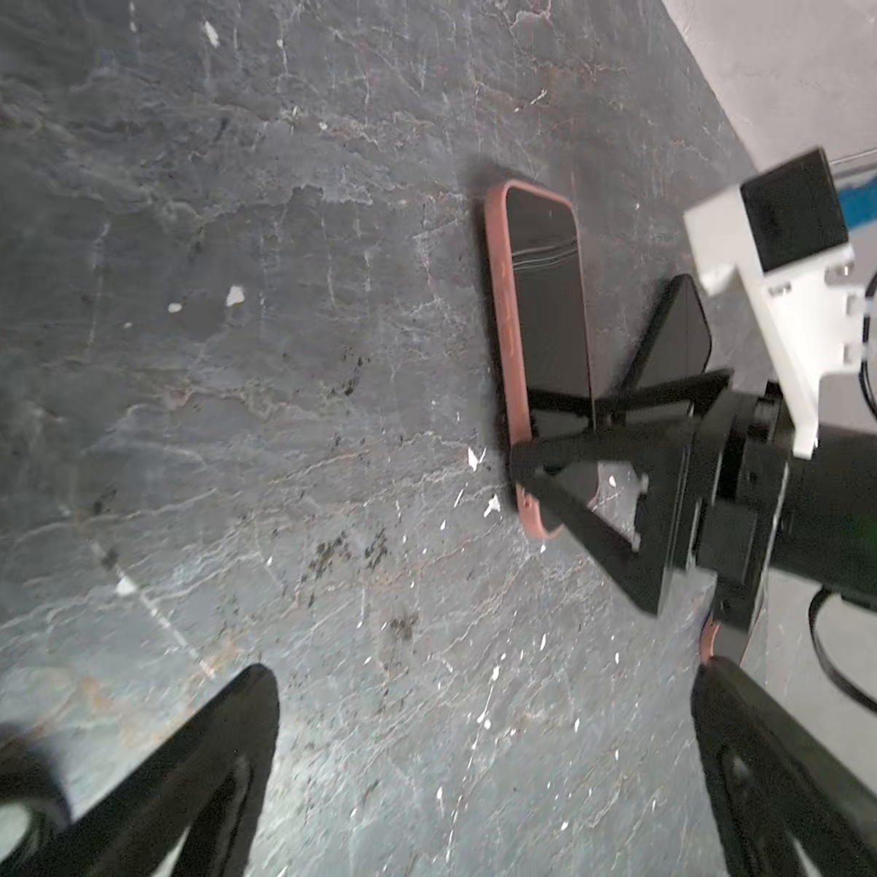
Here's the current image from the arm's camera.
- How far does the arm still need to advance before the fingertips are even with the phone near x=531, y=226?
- Close to 18 cm.
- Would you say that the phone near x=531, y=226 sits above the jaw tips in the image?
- Yes.
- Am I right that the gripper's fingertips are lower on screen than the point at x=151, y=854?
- No.
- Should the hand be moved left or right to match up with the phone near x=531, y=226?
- Looks like right.
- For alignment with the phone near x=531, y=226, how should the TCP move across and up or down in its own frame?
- You'd move 2 cm to the right and 6 cm up.
